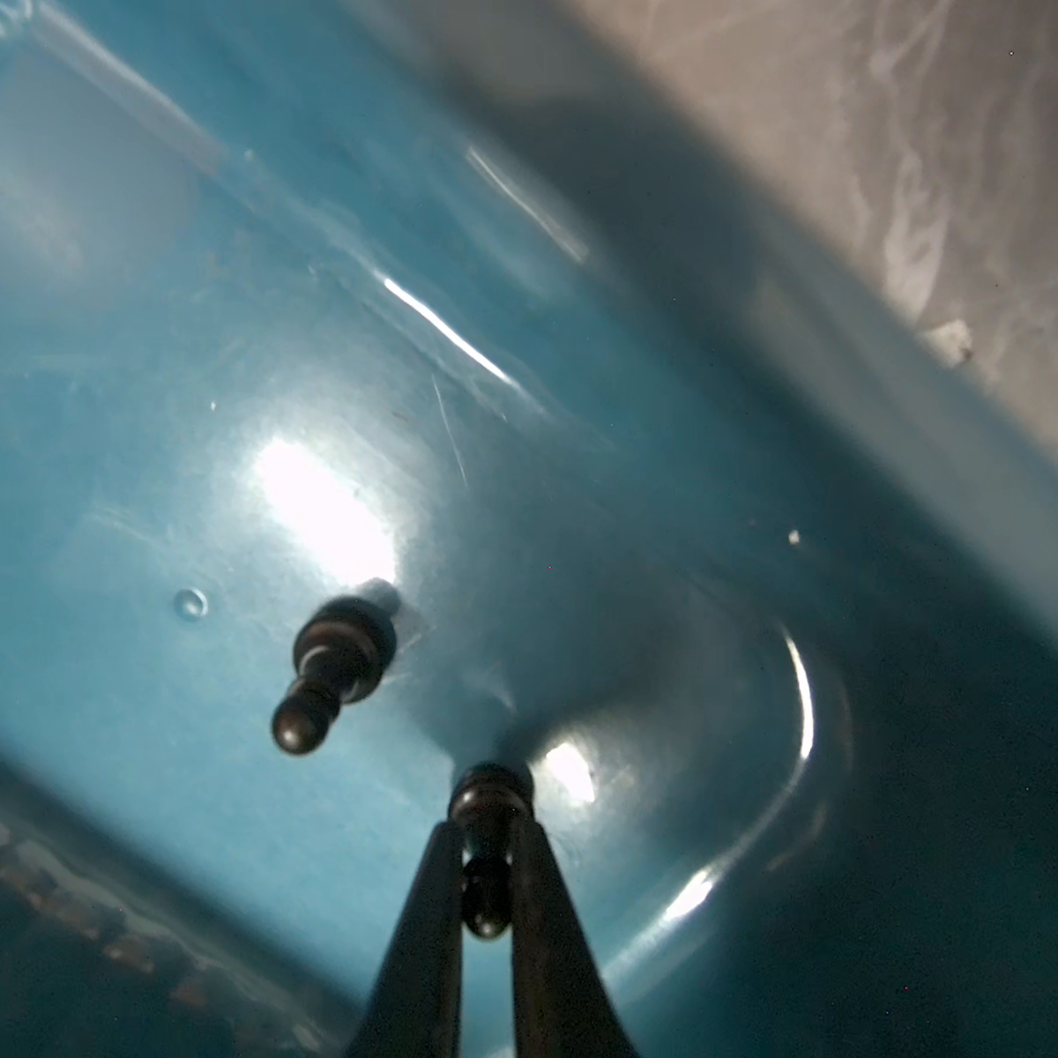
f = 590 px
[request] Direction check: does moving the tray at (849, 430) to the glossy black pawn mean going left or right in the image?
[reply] left
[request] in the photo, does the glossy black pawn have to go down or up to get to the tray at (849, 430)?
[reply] up
